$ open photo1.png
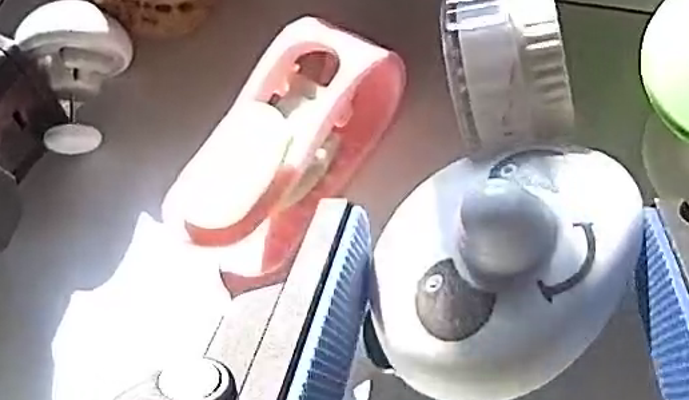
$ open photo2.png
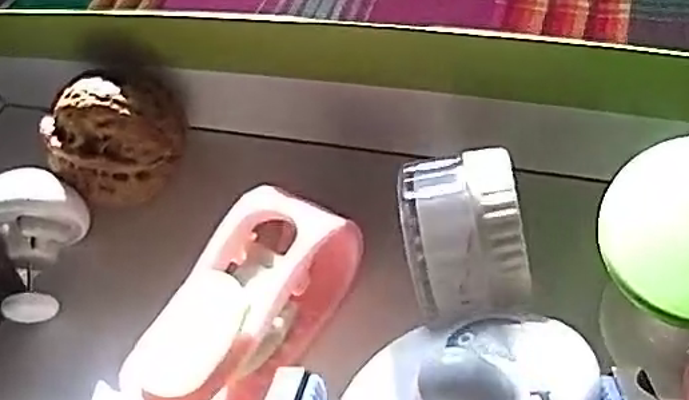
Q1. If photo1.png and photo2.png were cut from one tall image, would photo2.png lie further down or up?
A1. Up

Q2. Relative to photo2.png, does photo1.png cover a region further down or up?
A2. Down

